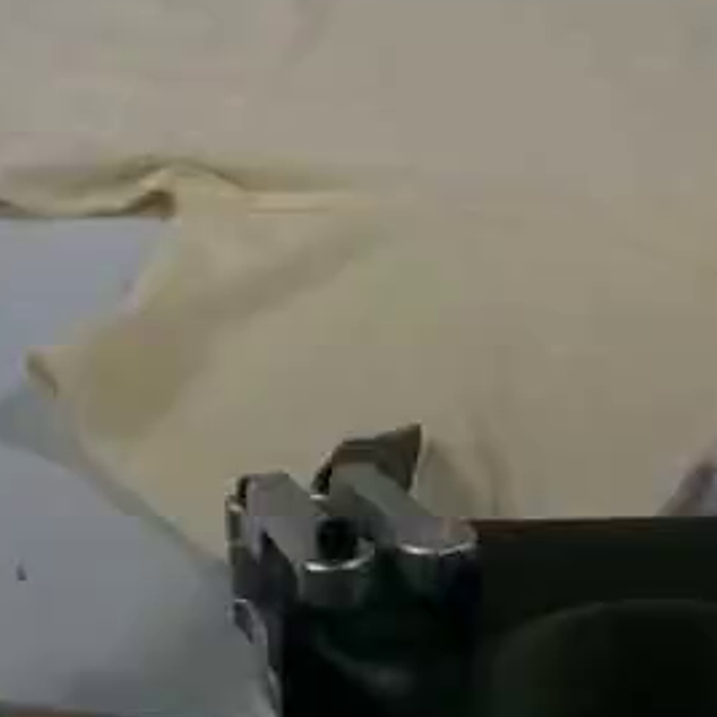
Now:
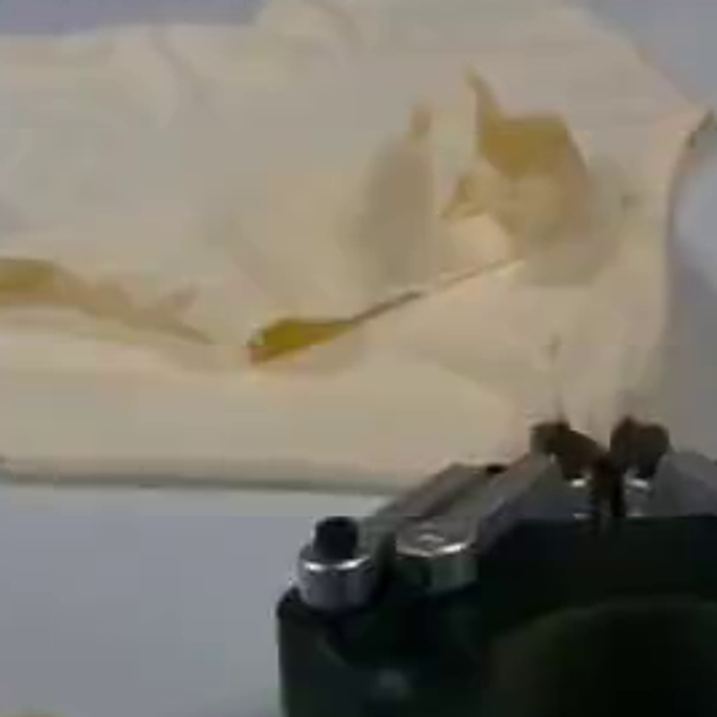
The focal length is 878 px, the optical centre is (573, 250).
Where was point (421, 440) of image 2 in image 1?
[624, 229]
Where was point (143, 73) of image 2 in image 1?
out of view
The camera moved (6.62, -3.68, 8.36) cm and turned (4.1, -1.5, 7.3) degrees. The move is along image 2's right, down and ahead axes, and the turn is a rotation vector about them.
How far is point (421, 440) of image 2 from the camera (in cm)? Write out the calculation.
In image 1: (624, 229)
Lens distortion: small
Without the rotation = (624, 229) rotated by (-4.1, 1.5, -7.3) degrees = (648, 284)
Shift in x = 648 − 421 = 227 px
Pixels from centre = 648 − 573 = 75 px
Depth = (focal length × move right − pixels from centre × move ahead) / shift = (878 × 6.62 − 75 × 8.36) / 227 = (5812.36 − 627) / 227 = 5185.36 / 227 = 22.8 cm
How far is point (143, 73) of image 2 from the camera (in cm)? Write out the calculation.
In image 1: out of view, so can't triangulate
Depth by eye ≈ 43.8 cm
